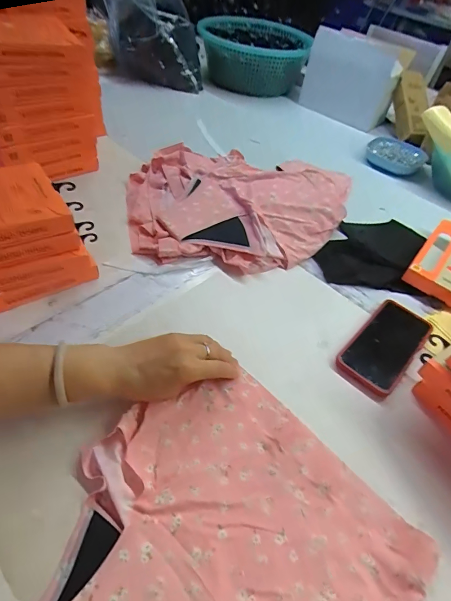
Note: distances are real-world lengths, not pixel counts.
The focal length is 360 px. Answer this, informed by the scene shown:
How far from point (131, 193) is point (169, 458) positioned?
1.586 feet

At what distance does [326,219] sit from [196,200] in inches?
9.20

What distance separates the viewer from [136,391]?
392 mm

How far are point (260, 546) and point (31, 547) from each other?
8.00 inches

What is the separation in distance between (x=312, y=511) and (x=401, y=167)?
0.827 metres

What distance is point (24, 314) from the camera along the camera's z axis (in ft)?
1.580

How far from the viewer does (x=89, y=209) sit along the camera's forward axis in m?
0.624

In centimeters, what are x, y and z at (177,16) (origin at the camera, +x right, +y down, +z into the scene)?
(-14.0, -82.6, 105.5)

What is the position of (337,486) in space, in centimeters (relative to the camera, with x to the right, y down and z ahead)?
(11.8, 19.6, 37.9)

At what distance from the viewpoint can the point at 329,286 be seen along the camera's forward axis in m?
0.589

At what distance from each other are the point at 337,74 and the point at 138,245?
101.7 centimetres

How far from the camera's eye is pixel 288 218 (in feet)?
2.046

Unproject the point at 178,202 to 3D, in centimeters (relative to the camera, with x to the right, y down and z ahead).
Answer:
(-8.5, -17.8, 65.9)

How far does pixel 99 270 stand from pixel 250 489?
0.363 meters

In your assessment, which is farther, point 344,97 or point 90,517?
point 344,97

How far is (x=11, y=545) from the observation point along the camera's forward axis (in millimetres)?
315

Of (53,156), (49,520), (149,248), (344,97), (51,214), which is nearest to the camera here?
(49,520)

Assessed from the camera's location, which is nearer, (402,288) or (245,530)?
(245,530)

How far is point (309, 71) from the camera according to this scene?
112.3 centimetres

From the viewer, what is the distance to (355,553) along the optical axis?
0.341 meters

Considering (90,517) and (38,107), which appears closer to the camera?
(90,517)

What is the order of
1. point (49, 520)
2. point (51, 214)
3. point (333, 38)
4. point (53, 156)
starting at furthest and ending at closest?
point (333, 38) → point (53, 156) → point (51, 214) → point (49, 520)

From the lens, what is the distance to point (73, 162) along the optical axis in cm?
68.0
